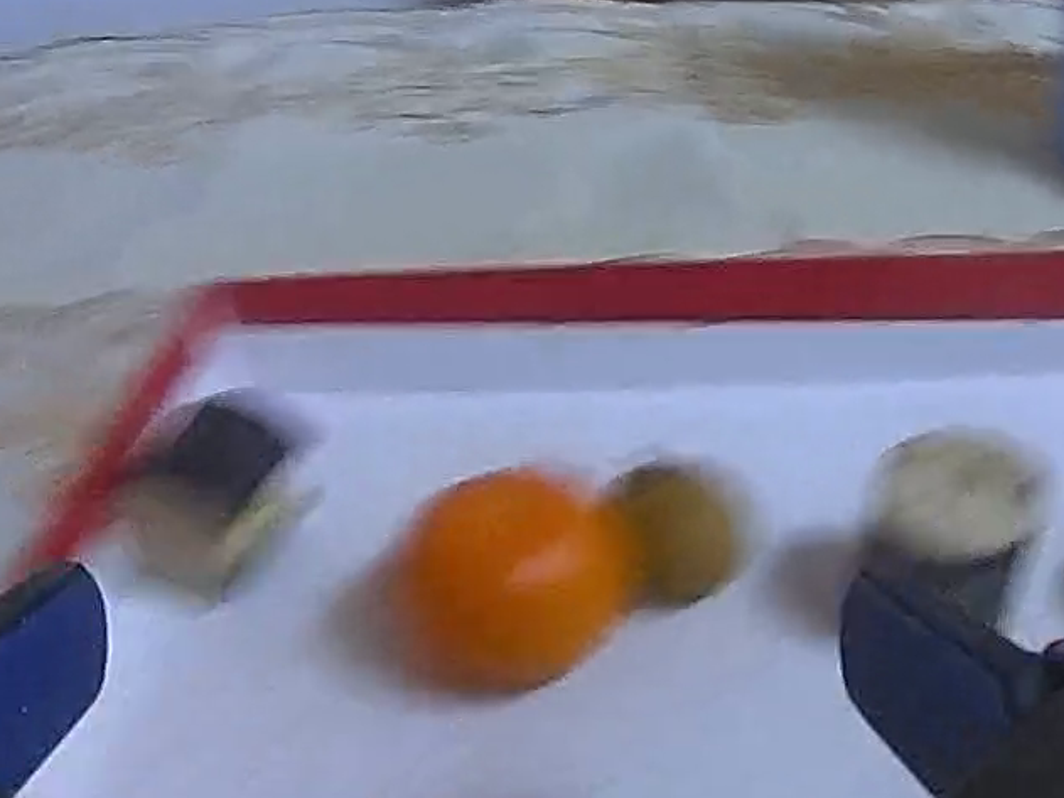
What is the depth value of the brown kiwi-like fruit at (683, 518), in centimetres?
24.3 centimetres.
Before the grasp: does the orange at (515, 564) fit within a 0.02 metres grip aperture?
No.
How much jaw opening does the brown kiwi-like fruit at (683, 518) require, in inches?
0.9 inches.
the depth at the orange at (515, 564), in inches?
8.8 inches.
